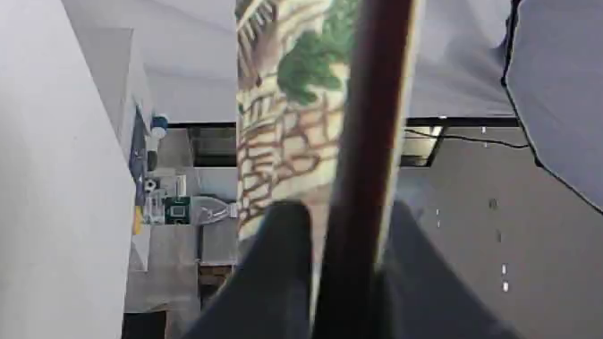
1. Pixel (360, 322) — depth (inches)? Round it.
4
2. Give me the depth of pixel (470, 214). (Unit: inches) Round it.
222
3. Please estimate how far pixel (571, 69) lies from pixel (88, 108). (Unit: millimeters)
1597
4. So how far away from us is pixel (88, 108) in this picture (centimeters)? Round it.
58
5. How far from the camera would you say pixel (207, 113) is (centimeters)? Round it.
215
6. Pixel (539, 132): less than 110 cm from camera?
No.
